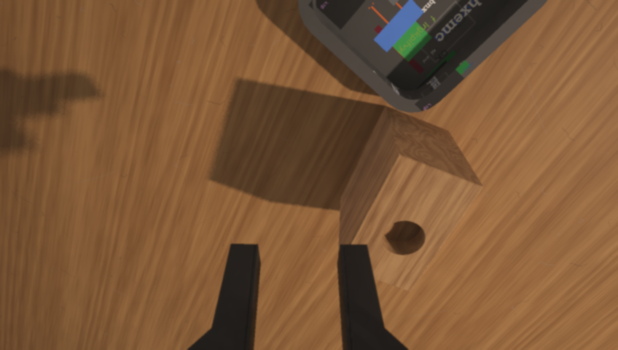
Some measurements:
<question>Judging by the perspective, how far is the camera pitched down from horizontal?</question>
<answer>62 degrees</answer>
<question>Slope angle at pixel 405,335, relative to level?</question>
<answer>0 degrees</answer>
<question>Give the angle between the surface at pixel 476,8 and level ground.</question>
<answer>0 degrees</answer>
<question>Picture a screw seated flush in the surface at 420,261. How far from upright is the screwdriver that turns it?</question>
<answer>0 degrees</answer>
